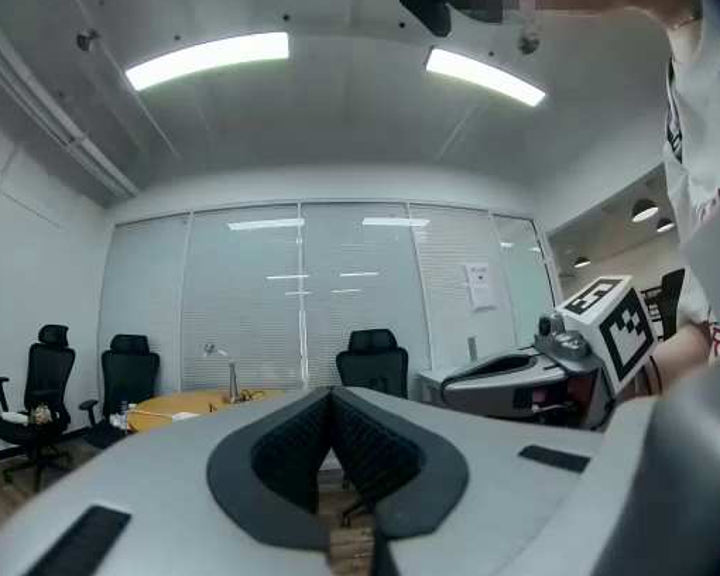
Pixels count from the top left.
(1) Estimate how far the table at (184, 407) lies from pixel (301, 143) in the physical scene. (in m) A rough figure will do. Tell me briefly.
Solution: Close to 2.6 m.
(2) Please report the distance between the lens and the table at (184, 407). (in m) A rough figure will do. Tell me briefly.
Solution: Estimated at 0.9 m.
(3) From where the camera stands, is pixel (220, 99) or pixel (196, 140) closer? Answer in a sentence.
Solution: Pixel (220, 99) is closest.
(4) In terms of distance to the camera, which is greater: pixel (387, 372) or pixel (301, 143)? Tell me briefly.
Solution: Pixel (301, 143).
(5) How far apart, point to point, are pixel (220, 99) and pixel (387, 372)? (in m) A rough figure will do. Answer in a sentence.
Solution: It comes to 3.2 m.
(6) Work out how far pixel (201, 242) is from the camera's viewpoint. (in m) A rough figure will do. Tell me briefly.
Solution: Somewhere near 1.6 m.
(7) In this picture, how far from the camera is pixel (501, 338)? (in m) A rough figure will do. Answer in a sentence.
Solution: I'd estimate 2.0 m.
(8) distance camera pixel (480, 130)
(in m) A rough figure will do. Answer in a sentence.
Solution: It's about 2.5 m away.
